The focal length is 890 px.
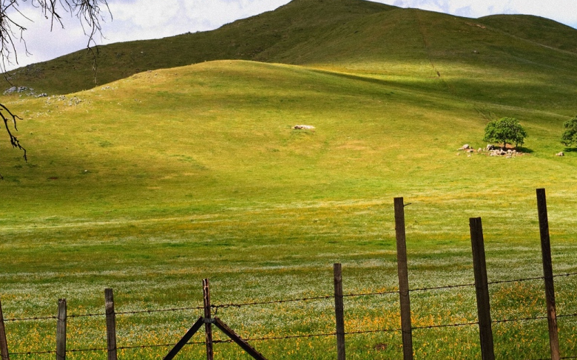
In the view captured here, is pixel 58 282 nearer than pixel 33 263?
Yes

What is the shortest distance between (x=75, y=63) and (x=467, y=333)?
10.5 meters

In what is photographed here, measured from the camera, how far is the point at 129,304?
27550mm

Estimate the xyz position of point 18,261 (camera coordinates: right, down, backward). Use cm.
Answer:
(-1282, 380, -4317)

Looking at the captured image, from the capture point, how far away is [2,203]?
7645 cm

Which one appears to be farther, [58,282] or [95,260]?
[95,260]

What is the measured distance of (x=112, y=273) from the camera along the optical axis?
125ft

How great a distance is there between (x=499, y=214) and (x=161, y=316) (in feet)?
124

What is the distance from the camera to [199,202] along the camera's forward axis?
76139 millimetres

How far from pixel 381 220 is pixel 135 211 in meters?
22.4

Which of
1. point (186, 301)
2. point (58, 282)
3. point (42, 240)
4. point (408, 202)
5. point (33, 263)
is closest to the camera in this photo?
point (186, 301)

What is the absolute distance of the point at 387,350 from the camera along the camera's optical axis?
18601 mm

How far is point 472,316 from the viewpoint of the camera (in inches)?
923

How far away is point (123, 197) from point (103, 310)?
179 ft

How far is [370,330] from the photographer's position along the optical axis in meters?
17.2

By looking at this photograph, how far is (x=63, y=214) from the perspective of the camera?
7028cm

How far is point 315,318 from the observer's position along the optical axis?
909 inches

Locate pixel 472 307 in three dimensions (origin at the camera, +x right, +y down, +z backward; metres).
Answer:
(5.12, 3.53, -24.99)

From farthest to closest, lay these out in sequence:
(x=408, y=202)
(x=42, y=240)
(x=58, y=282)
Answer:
(x=408, y=202)
(x=42, y=240)
(x=58, y=282)

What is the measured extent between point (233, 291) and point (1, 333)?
2075 cm

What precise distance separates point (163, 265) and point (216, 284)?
8.77 m

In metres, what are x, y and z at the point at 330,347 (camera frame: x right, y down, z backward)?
(0.89, 3.46, -18.95)
